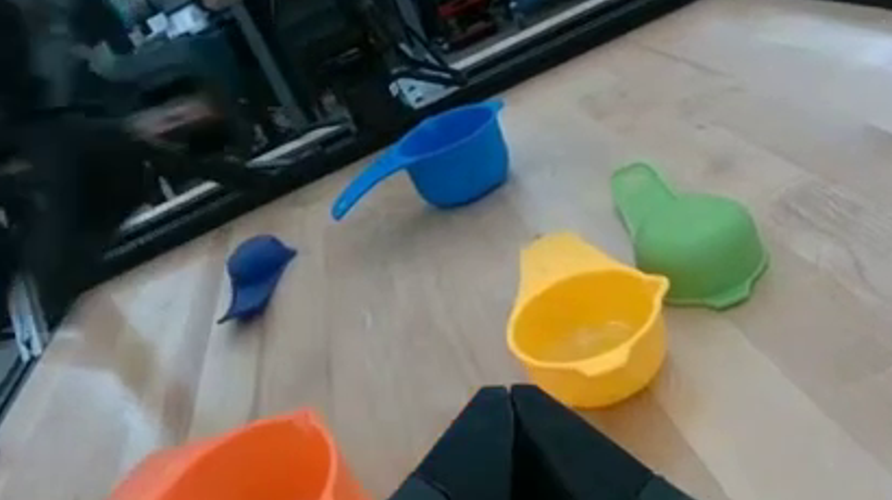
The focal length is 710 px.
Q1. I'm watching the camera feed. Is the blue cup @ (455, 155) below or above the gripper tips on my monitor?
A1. above

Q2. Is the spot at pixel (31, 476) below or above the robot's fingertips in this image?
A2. below

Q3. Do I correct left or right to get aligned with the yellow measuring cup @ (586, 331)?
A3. right

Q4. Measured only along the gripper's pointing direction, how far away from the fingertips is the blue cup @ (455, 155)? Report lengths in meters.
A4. about 0.395 m

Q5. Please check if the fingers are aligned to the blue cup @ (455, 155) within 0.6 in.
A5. no

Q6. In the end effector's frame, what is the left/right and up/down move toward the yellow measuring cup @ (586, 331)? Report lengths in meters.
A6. right by 0.057 m, then down by 0.072 m

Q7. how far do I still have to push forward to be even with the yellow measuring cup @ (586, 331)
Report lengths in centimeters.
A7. about 19.6 cm

